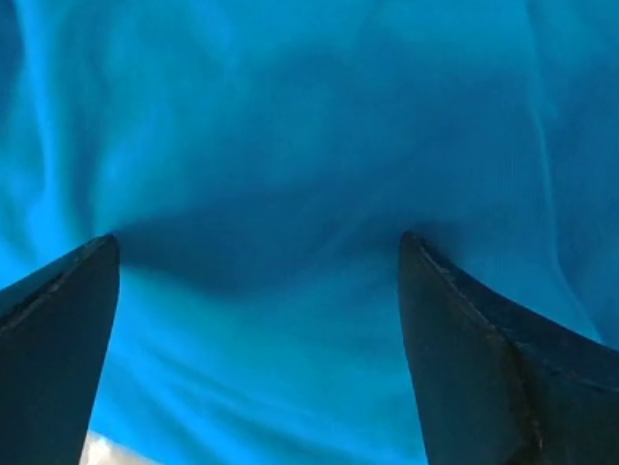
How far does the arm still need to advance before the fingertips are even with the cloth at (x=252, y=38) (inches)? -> It's 1.2 in.
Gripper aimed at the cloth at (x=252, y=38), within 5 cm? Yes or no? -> yes
